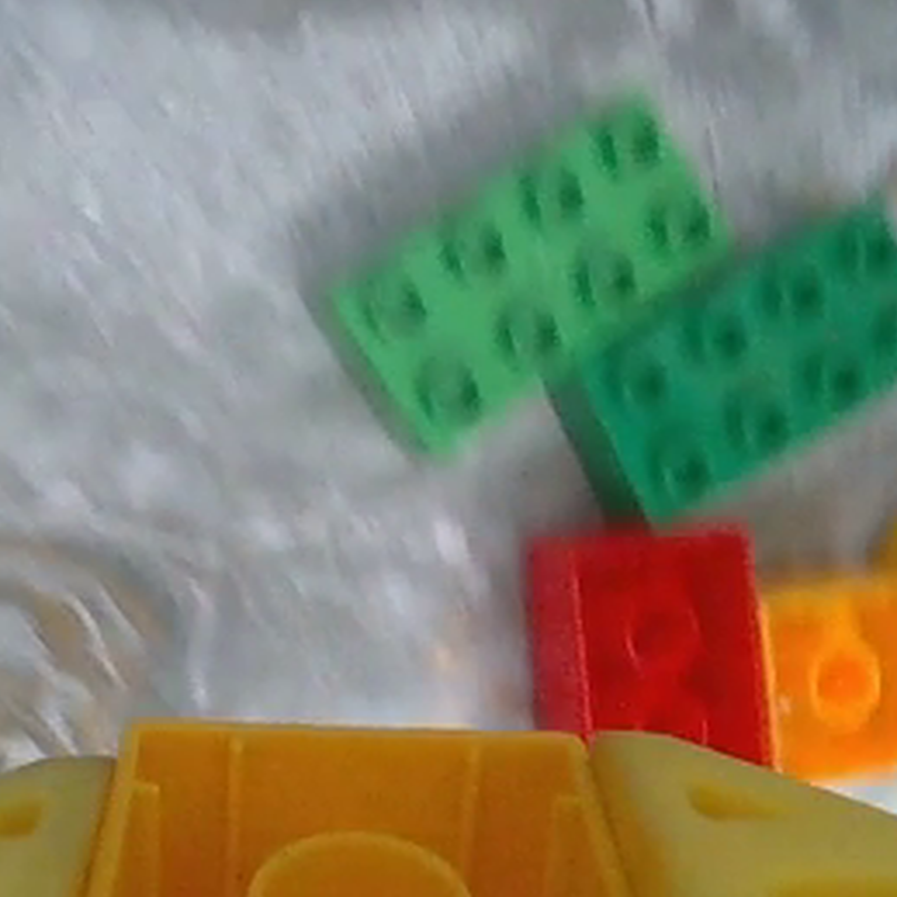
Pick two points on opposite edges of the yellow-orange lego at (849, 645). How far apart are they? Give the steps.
Actual span ≈ 3.4 cm
Edges: (843, 575), (861, 775)
Apparent span = √((861 - 843)² + (775 - 575)²) = 201 px
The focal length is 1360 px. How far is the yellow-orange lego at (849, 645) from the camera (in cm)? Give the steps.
Depth = focal length × actual span / apparent span = 1360 × 3.4 / 201 = 23.0 cm
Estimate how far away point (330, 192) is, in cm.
23.1
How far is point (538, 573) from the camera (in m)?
0.23
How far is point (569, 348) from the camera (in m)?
0.22
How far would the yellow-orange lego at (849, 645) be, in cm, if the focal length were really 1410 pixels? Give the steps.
Depth = focal length × actual span / apparent span = 1410 × 3.4 / 201 = 23.9 cm
